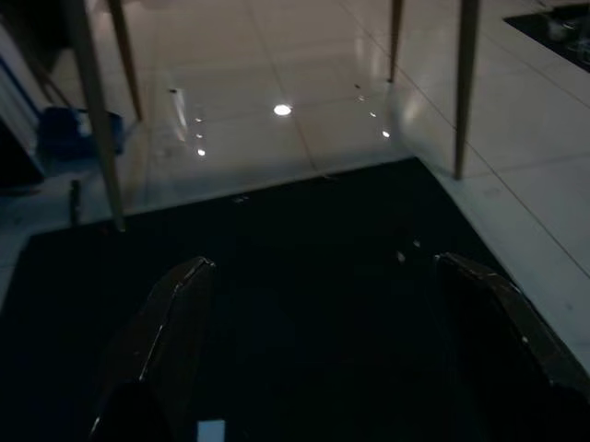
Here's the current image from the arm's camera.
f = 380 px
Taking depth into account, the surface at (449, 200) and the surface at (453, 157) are 209 millimetres apart.
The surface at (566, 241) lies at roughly 1003 millimetres from the camera.
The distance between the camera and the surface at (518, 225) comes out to 1043 millimetres.
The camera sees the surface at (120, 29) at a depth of 1164 millimetres.
